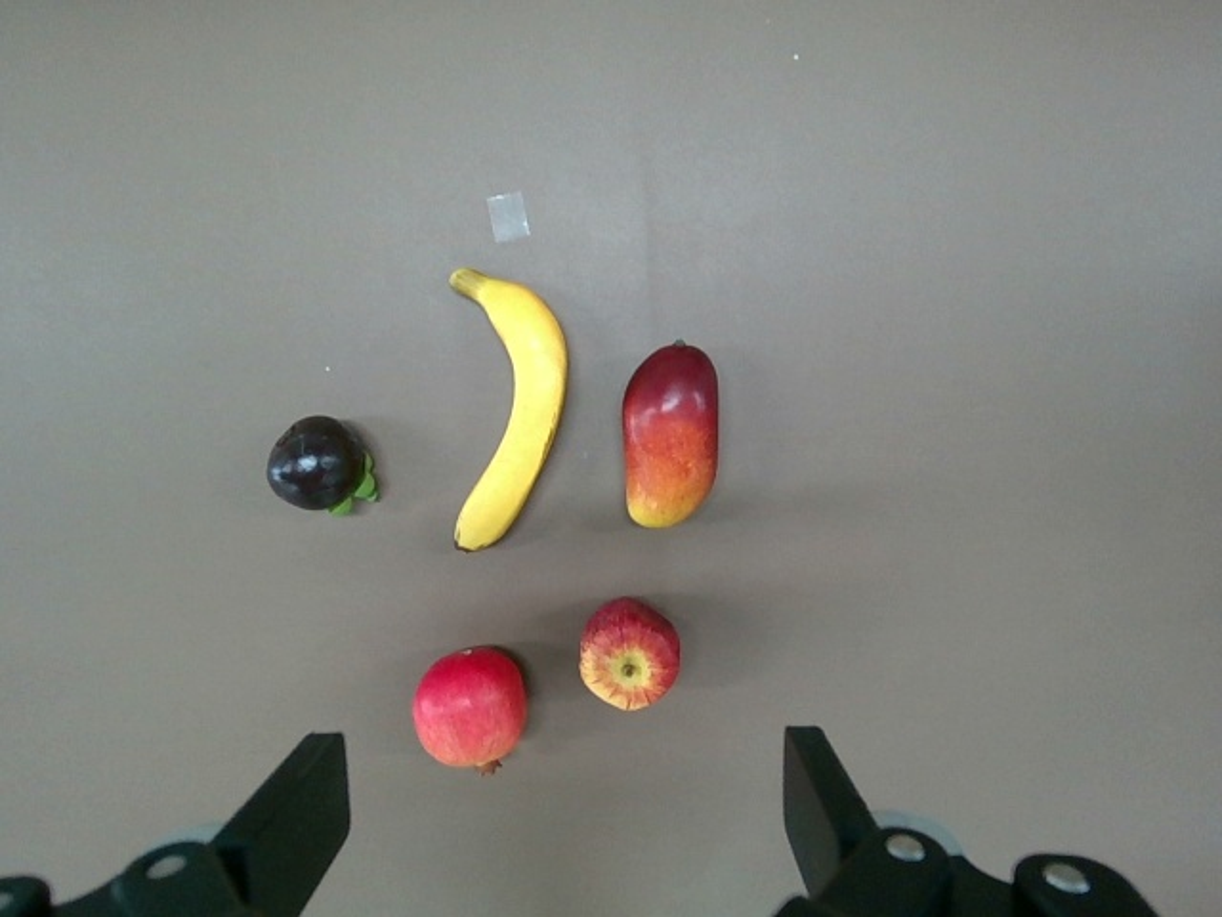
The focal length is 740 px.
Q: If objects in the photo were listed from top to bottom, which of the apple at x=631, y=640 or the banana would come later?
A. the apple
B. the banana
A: A
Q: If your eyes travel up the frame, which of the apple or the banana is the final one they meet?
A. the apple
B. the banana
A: B
